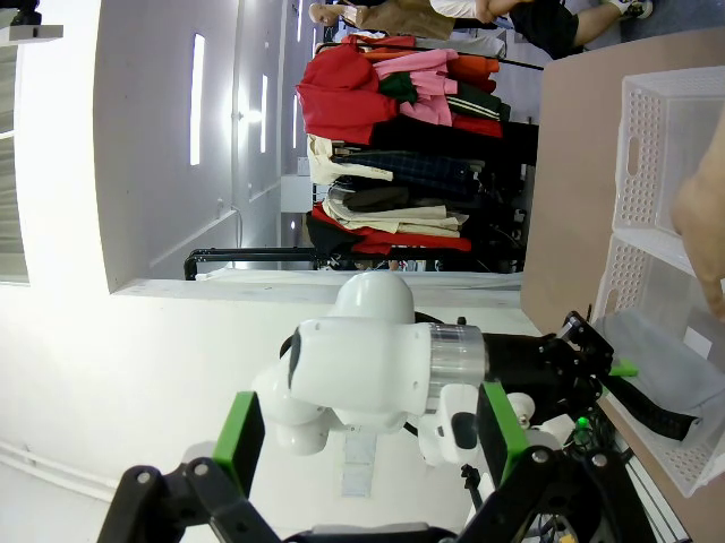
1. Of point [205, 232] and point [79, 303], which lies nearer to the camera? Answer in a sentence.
Point [79, 303] sits closer.
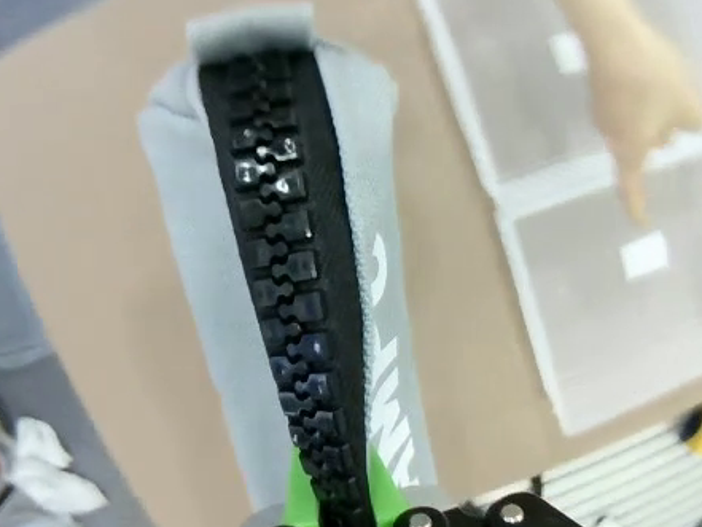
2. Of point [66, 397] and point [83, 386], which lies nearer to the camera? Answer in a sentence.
Point [83, 386] sits closer.
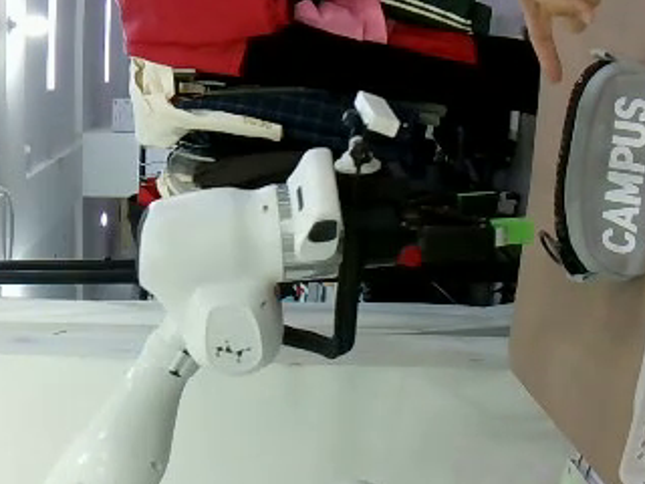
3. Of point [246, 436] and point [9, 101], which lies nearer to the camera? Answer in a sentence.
Point [246, 436] sits closer.
